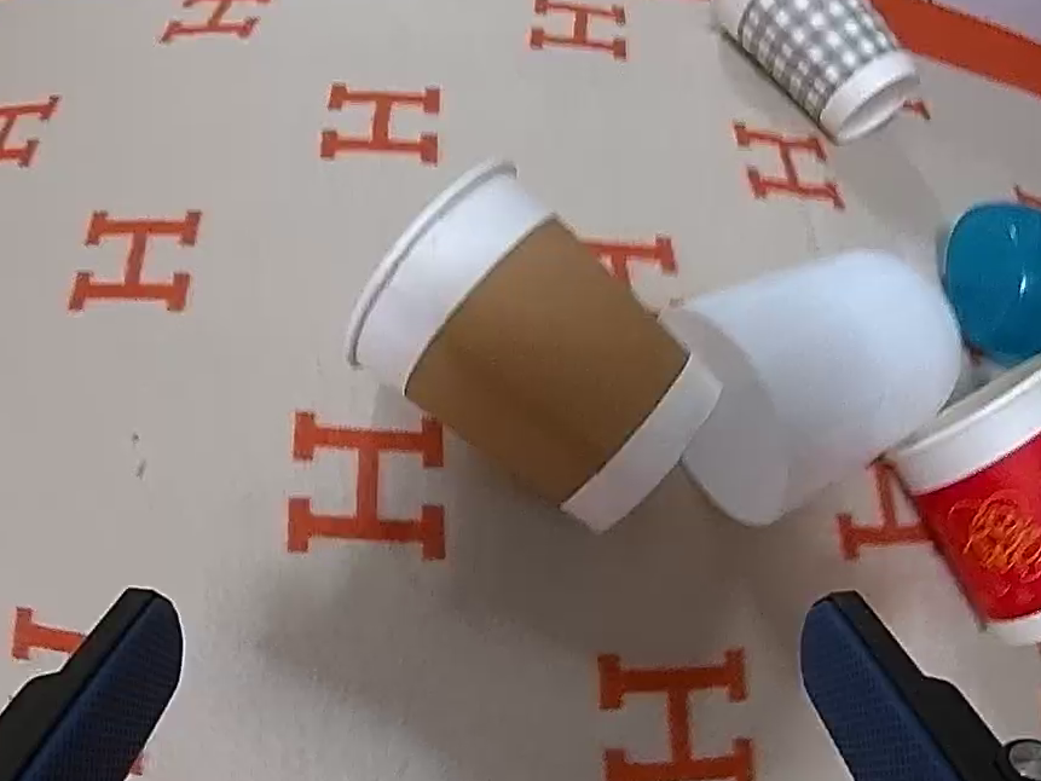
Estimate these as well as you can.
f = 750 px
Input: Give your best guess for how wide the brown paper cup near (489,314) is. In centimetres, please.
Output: 5.5 cm
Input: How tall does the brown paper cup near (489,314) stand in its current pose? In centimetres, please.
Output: 7.0 cm
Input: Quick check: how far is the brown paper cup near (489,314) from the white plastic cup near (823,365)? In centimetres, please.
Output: 9.0 cm
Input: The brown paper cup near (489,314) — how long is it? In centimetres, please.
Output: 8.4 cm
